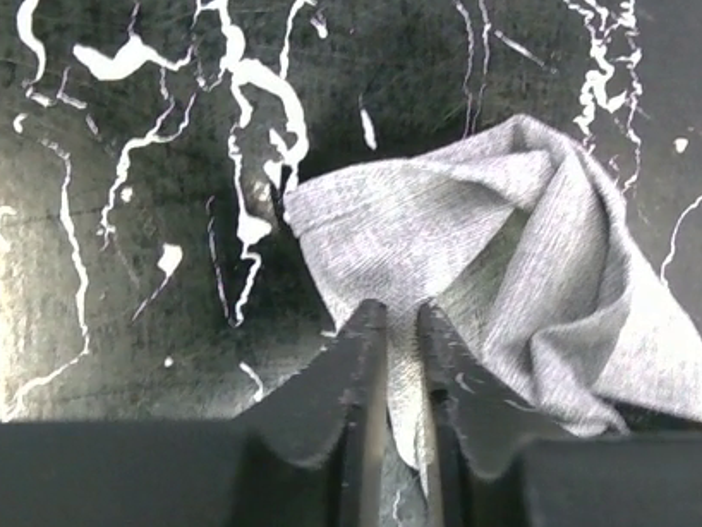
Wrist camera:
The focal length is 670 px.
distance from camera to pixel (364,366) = 11.2 centimetres
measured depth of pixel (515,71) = 18.2 centimetres
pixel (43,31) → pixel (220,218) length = 5.7 centimetres
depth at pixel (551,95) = 18.6 centimetres
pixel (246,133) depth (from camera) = 16.7 centimetres
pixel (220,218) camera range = 16.9 centimetres
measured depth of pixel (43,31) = 15.2 centimetres
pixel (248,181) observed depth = 16.9 centimetres
